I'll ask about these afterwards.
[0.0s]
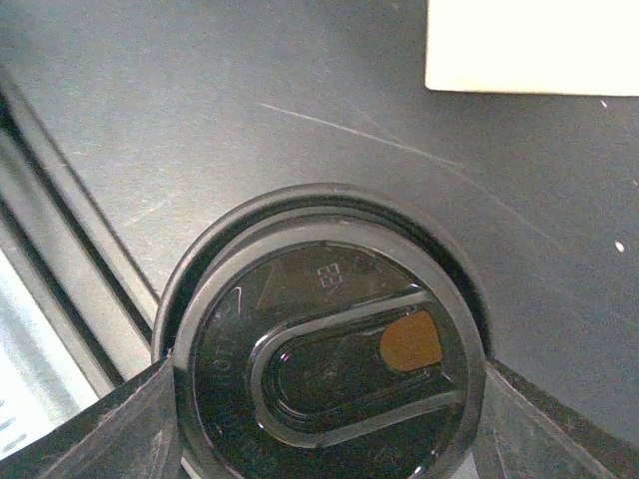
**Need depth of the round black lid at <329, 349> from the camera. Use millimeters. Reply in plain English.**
Its depth is about 91 mm.

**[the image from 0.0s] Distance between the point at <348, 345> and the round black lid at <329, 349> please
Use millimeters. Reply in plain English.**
Straight line: 4 mm.

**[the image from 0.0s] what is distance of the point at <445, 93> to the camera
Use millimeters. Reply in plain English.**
The camera is 219 mm from the point at <445, 93>.

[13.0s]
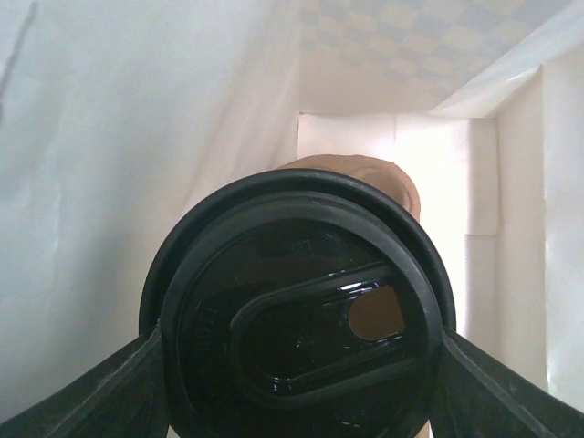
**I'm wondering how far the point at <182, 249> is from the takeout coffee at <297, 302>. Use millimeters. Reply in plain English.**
About 34 mm apart.

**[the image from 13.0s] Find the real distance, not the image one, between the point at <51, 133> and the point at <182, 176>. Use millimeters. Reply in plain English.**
roughly 71 mm

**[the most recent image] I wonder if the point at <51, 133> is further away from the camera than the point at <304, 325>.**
Yes

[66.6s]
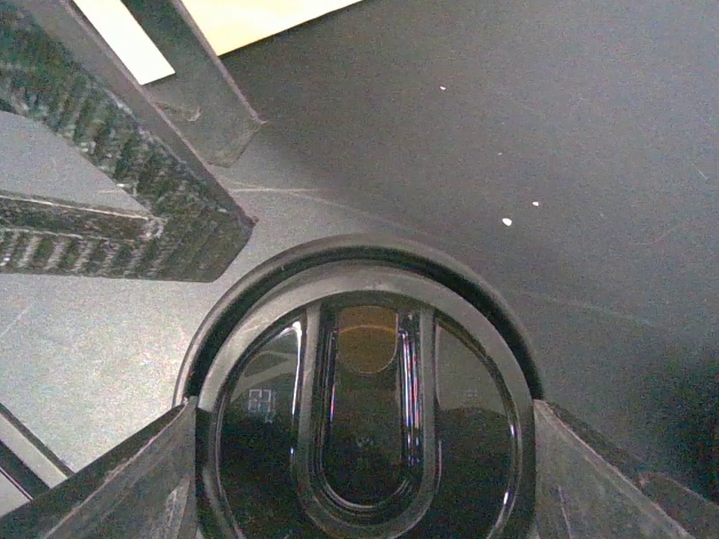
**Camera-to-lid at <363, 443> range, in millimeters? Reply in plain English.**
Maybe 92 mm.

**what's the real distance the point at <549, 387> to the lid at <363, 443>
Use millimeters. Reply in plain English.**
It's about 146 mm.

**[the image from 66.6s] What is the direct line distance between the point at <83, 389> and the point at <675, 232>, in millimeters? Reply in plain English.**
~301 mm

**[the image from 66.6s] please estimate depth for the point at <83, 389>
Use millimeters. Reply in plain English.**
Looks like 215 mm.

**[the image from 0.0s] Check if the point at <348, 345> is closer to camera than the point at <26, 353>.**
Yes

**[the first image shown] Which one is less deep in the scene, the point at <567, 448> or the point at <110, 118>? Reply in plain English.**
It looks like the point at <567, 448> is nearer.

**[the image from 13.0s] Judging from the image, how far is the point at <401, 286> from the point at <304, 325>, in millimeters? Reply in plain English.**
Close to 26 mm.

